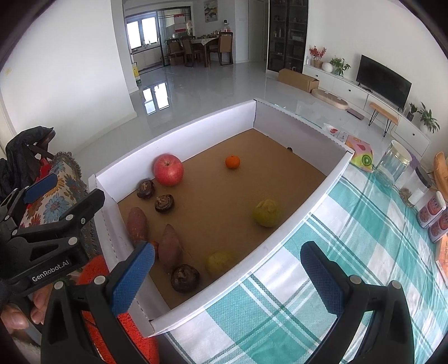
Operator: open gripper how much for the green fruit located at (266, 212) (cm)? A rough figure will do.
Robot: Around 5 cm
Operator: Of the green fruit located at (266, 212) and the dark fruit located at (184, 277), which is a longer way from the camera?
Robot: The green fruit
